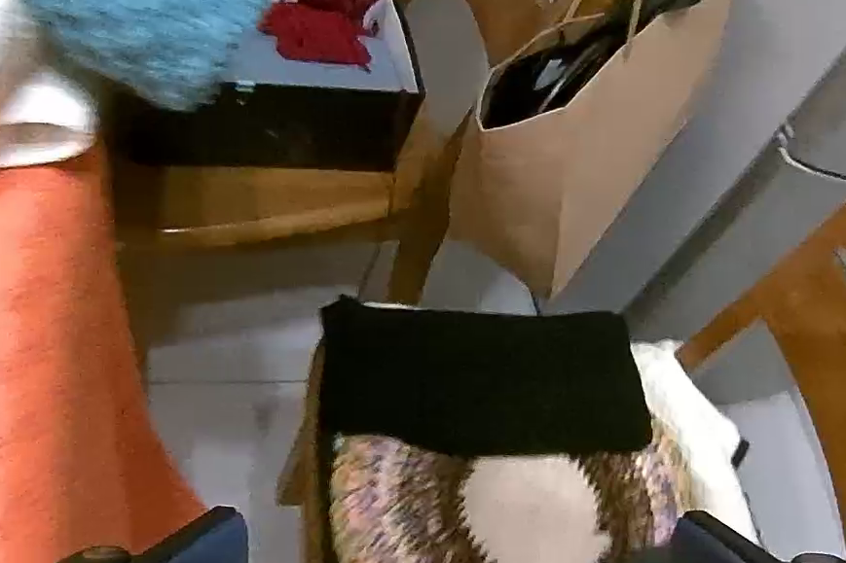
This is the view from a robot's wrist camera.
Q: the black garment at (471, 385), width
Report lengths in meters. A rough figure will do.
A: approx. 0.14 meters
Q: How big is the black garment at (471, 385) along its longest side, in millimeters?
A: approx. 324 millimeters
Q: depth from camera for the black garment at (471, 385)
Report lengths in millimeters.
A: approx. 690 millimeters
